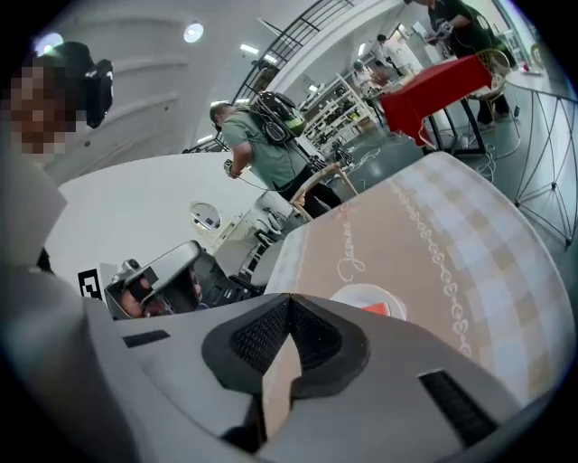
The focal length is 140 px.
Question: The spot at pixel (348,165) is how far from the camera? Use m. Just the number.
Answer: 2.239

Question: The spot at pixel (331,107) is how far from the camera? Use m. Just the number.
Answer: 2.840

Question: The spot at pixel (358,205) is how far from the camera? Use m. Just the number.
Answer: 0.373

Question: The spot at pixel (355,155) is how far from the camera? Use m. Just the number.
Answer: 2.393

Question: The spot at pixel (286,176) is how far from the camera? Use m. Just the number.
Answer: 0.978

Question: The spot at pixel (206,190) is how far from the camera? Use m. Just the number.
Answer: 2.343

